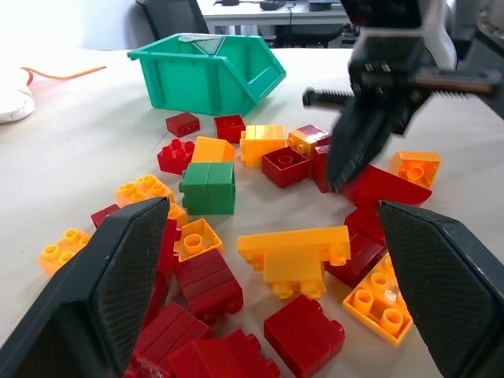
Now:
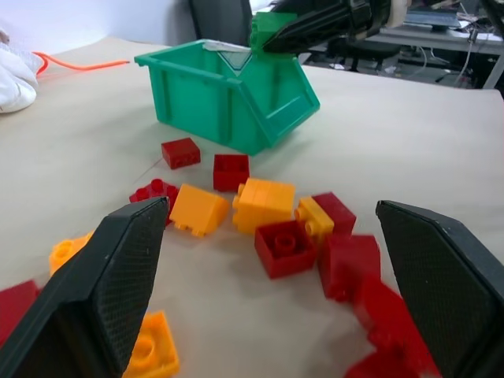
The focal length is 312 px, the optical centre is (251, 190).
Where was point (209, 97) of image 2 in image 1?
[198, 75]
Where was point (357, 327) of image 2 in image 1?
[348, 203]
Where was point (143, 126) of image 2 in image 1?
[141, 112]
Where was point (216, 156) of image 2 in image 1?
[215, 118]
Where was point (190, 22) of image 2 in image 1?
[147, 27]
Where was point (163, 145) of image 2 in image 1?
[167, 120]
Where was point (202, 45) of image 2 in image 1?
[178, 38]
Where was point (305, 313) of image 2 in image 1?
[310, 203]
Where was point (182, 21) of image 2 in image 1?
[142, 25]
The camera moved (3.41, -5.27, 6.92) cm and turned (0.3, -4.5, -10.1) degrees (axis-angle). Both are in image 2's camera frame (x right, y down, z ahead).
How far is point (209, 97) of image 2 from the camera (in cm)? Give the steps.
In image 1: (198, 75)
Lens distortion: small
With the camera's turn undone = (198, 75) rotated by (-0.3, 4.5, 10.1) degrees = (243, 72)
Disparity in x = 243 - 209 = 34 px
Pixels from centre = 243 - 251 = -8 px
Depth = (focal length * move right - pixels from centre * move ahead) / disparity = (312 * 3.41 - (-8) * 6.92) / 34 = (1063.92 - (-55.36)) / 34 = 1119.28 / 34 = 32.9 cm
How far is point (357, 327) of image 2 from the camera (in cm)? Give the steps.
In image 1: (348, 203)
Lens distortion: small
With the camera's turn undone = (348, 203) rotated by (-0.3, 4.5, 10.1) degrees = (371, 224)
Disparity in y = 224 - 327 = -103 px
Pixels from centre = 224 - 190 = 34 px
Depth = (focal length * move down - pixels from centre * move ahead) / disparity = (312 * (-5.27) - 34 * 6.92) / (-103) = (-1644.24 - 235.28) / (-103) = -1879.52 / (-103) = 18.2 cm
